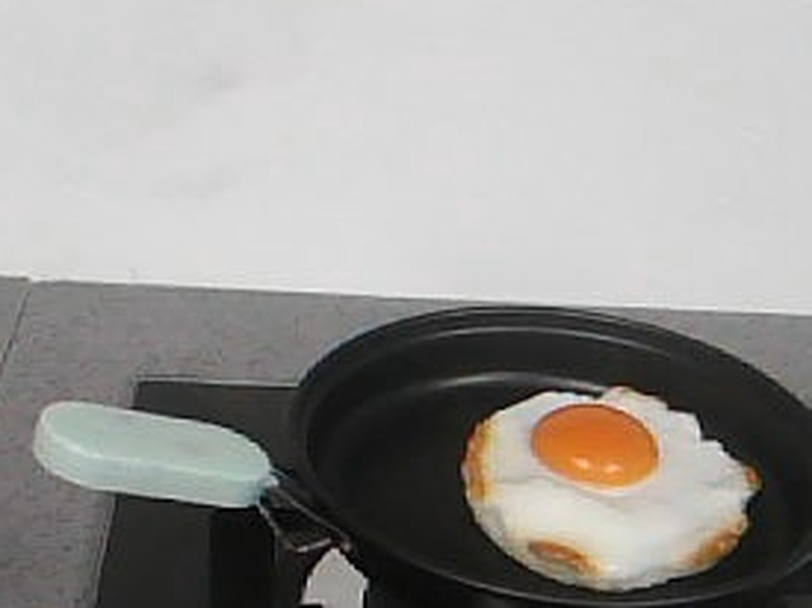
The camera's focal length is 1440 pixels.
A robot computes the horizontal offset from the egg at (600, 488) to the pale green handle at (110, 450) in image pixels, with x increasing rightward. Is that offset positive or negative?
Negative.
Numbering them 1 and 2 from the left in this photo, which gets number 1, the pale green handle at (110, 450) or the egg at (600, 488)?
The pale green handle.
